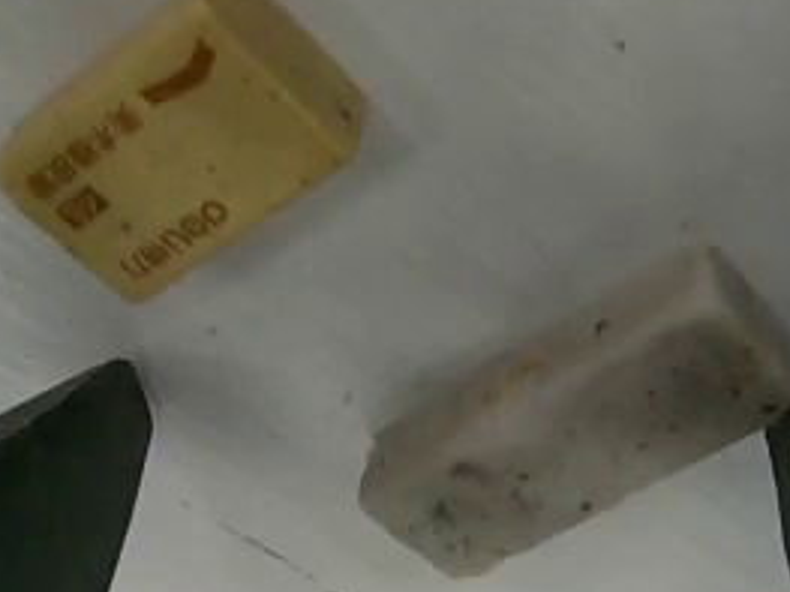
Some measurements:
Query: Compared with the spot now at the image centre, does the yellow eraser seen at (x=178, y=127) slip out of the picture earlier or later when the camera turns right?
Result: earlier
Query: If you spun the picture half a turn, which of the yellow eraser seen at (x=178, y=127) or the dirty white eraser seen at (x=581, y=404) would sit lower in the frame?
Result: the yellow eraser
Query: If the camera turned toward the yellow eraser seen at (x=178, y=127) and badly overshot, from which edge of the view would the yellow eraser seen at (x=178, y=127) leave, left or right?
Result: right
